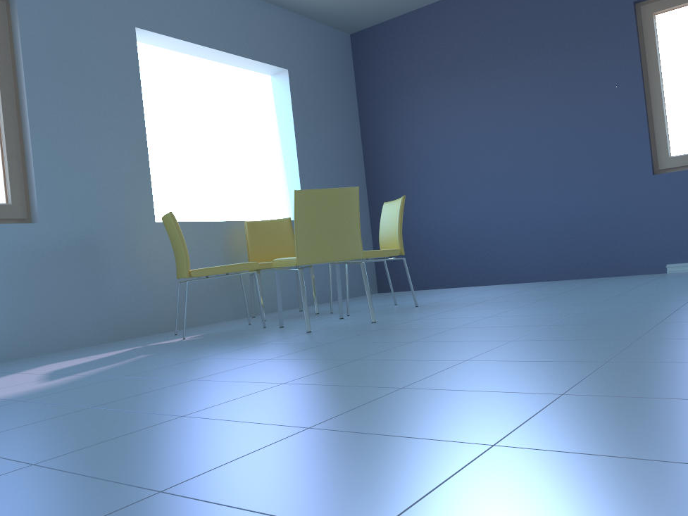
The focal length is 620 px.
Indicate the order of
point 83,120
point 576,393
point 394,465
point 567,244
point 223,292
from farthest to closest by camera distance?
point 567,244
point 223,292
point 83,120
point 576,393
point 394,465

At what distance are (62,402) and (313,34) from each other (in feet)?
14.6

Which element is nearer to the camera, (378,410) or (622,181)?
(378,410)

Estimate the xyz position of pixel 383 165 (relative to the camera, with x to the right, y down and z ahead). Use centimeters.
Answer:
(37, -87, 585)

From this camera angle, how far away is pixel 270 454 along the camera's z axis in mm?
1085

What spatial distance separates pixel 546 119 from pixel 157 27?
9.76 feet

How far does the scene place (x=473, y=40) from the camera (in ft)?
17.2

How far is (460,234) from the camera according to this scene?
5.43 m

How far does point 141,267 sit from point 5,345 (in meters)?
0.92

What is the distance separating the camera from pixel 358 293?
5712mm

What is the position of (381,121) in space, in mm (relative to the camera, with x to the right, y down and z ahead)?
(349, -1278, 5840)

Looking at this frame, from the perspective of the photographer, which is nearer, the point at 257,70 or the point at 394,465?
the point at 394,465

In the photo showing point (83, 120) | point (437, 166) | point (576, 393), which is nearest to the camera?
point (576, 393)

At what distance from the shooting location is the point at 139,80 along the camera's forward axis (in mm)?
4014

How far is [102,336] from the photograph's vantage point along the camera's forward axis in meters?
3.64

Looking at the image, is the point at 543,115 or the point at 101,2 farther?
the point at 543,115

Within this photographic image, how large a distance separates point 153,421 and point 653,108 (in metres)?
4.32

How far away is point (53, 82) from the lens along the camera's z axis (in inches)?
140

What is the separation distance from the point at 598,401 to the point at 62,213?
3154mm

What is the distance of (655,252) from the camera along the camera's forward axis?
4.52 m

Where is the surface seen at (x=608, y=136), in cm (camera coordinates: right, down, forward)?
(197, -91, 466)

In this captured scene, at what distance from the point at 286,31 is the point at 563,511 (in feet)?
16.6

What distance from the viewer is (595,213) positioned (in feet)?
15.6
